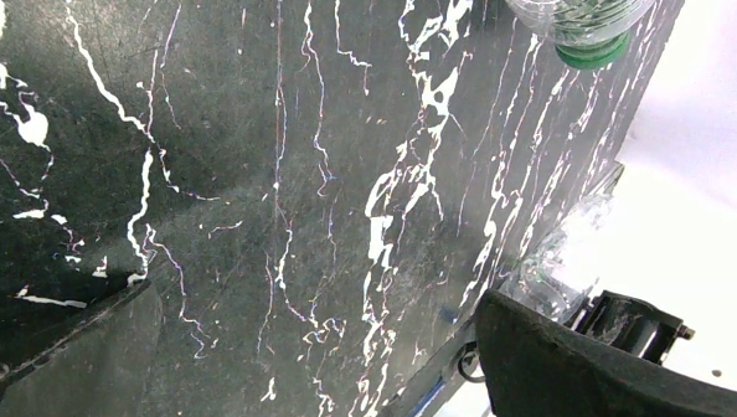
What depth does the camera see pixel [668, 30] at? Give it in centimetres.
59.3 centimetres.
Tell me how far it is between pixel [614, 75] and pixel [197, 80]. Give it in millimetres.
452 millimetres.
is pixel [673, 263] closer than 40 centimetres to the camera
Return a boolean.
False
